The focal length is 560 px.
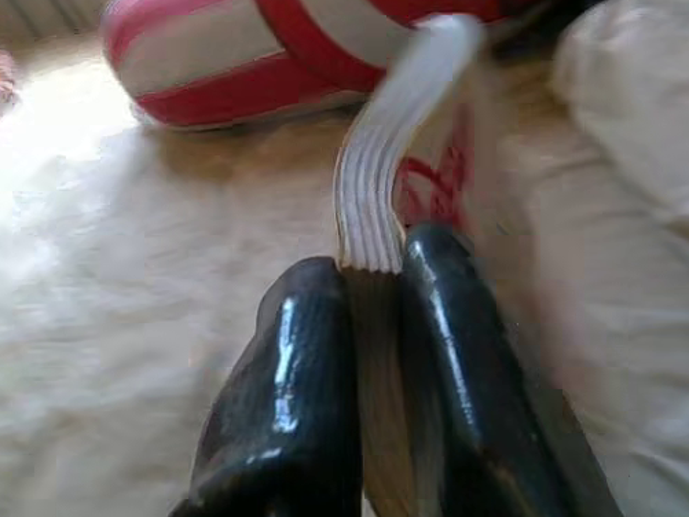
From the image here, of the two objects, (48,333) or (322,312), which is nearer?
(322,312)

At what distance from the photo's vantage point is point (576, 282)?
0.42 meters

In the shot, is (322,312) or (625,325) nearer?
(322,312)

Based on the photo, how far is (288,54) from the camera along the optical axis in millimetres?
657

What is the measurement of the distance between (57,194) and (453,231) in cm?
80.2

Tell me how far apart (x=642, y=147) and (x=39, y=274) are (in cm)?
62.7

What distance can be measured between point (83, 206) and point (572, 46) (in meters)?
0.62

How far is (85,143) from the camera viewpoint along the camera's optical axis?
0.87 m

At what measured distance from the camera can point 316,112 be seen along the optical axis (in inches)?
29.15

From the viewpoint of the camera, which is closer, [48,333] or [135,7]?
[48,333]

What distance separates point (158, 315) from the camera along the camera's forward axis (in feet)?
1.71

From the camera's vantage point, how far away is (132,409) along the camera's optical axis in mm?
441

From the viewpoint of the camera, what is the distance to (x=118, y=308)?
54.6 centimetres

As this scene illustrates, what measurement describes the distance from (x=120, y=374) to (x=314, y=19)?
436 mm

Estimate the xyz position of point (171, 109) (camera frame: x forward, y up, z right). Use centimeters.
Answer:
(73.7, 19.9, -23.2)

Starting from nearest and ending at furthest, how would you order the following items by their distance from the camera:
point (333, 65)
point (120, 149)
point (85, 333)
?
point (85, 333), point (333, 65), point (120, 149)

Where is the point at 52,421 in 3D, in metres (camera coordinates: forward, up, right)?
(0.454, -0.133, -0.237)

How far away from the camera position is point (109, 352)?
500mm

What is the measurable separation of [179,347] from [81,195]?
1.231 feet

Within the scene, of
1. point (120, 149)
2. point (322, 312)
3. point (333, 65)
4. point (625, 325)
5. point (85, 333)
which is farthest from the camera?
point (120, 149)

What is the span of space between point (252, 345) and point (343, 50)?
0.63 m

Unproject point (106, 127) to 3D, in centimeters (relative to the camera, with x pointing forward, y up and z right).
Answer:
(90.0, 21.3, -38.8)

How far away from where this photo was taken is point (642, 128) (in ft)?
1.47
